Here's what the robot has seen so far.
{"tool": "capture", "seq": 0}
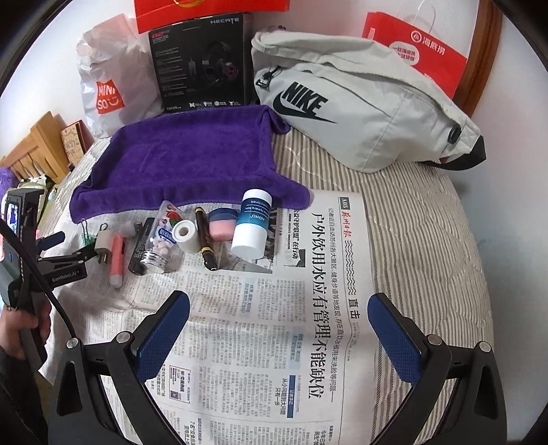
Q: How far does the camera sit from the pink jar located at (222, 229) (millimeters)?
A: 238 millimetres.
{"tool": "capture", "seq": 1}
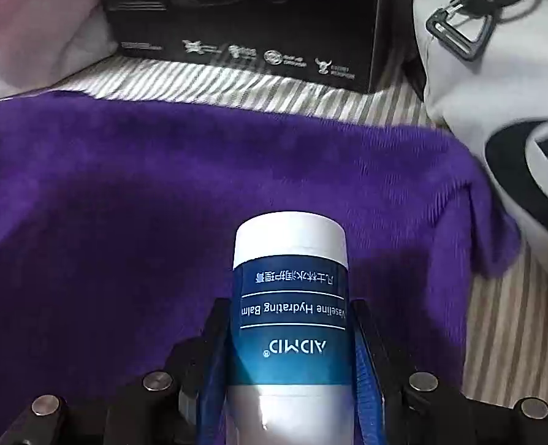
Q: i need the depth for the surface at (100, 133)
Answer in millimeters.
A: 214 millimetres.
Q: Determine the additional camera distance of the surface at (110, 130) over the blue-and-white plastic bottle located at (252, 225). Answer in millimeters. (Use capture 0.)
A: 137 millimetres.
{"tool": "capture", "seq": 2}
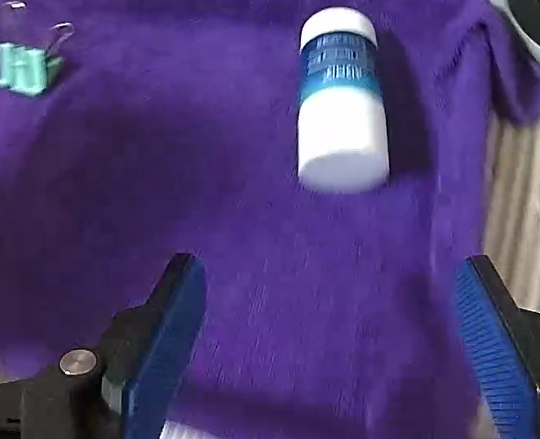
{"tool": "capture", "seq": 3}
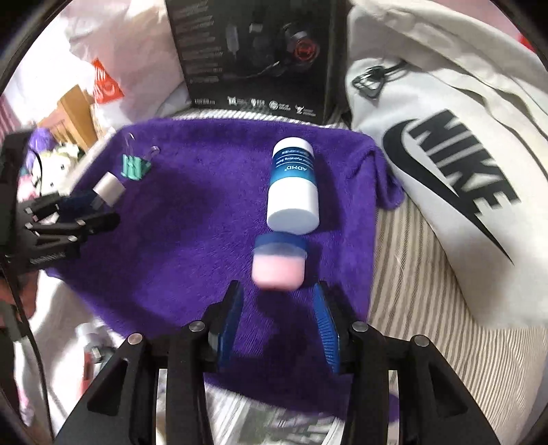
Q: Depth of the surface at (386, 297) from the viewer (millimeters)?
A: 138 millimetres.
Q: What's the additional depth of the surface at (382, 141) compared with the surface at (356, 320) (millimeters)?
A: 78 millimetres.
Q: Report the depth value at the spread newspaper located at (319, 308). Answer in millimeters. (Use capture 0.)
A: 204 millimetres.
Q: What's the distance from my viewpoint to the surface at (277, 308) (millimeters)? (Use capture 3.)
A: 133 millimetres.
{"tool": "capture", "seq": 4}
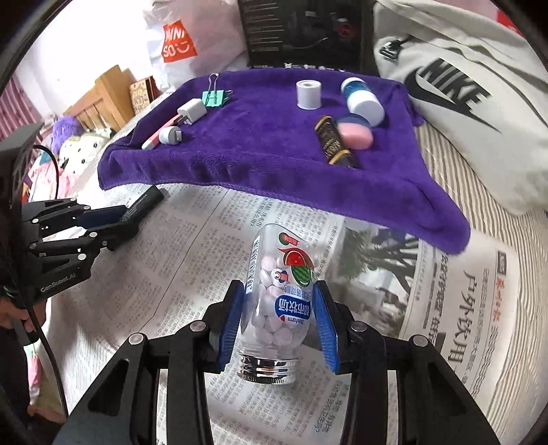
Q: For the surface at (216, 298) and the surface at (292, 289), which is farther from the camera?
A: The surface at (216, 298).
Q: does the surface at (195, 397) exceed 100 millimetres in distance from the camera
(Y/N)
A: N.
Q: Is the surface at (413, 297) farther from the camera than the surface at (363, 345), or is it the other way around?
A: The surface at (413, 297).
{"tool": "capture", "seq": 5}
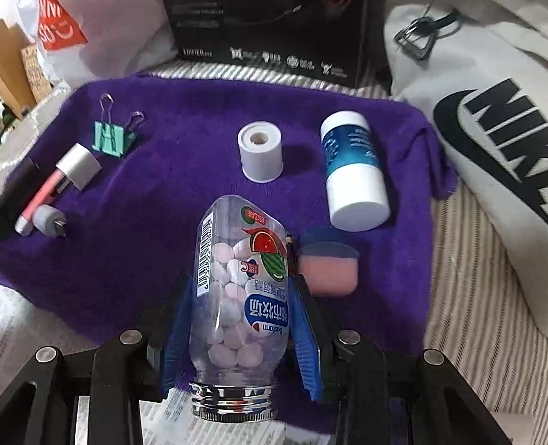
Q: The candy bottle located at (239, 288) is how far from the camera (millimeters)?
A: 98 millimetres.
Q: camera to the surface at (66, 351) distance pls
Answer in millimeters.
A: 148 millimetres.
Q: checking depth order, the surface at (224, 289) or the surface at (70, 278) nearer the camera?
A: The surface at (224, 289).
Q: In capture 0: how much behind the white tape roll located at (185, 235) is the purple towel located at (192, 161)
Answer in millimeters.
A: 87 millimetres.
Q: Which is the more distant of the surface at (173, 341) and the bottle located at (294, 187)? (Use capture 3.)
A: The bottle located at (294, 187).
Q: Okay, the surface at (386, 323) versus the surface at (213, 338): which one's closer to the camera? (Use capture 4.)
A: The surface at (213, 338).
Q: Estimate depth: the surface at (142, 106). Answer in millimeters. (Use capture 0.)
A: 354 millimetres.
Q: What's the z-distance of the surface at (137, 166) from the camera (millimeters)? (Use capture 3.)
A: 192 millimetres.
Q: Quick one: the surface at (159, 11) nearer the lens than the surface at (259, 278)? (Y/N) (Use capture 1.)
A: N.
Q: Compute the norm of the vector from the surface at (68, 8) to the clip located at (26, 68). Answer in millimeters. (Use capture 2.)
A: 50 millimetres.
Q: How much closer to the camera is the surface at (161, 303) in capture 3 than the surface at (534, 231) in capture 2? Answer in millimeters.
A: 59 millimetres.
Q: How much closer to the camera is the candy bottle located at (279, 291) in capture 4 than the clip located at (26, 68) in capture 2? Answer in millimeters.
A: 165 millimetres.
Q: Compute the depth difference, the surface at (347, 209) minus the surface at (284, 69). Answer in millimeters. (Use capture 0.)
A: -50 millimetres.
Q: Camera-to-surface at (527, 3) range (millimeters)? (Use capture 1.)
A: 119 millimetres.
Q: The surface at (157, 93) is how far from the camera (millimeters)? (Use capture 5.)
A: 231 millimetres.
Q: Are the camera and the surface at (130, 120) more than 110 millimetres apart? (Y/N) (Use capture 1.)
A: Y.
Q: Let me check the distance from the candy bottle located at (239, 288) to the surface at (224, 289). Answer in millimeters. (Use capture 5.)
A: 5 millimetres.
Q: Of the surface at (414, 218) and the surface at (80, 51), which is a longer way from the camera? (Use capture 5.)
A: The surface at (80, 51).
